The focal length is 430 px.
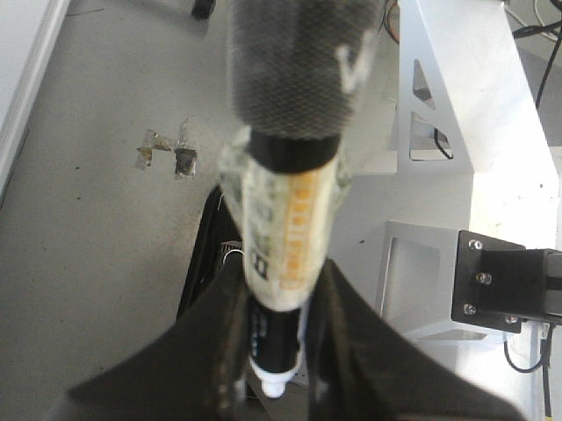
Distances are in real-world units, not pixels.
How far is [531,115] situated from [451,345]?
27.3 centimetres

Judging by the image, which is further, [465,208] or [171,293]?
[171,293]

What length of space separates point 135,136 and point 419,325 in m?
0.852

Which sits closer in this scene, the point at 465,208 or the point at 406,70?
the point at 406,70

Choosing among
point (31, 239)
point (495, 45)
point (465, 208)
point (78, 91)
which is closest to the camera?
point (495, 45)

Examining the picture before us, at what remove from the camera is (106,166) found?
1.017 meters

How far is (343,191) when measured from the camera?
7.9 centimetres

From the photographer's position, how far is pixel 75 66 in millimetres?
1030

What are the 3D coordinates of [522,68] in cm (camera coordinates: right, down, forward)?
(26.1, -13.2, 47.0)

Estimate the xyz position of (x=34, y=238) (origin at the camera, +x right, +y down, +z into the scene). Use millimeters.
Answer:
(-538, 103, 946)

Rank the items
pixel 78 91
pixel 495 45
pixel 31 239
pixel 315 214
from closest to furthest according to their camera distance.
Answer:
pixel 315 214 → pixel 495 45 → pixel 31 239 → pixel 78 91

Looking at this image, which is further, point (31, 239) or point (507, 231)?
point (31, 239)

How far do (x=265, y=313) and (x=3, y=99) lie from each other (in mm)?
314

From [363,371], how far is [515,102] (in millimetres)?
497

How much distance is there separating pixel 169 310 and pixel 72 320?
7.94 inches

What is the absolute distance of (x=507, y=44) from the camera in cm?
45.0

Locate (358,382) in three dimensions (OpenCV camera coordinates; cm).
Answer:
(1.1, 2.9, 6.5)

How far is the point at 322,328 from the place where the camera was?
0.087m

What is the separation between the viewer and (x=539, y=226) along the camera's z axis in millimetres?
500

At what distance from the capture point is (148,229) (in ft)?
3.358

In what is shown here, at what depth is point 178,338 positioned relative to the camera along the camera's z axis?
3.01 inches

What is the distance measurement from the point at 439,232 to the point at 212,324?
34.3 centimetres

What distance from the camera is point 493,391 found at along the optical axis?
1.444ft
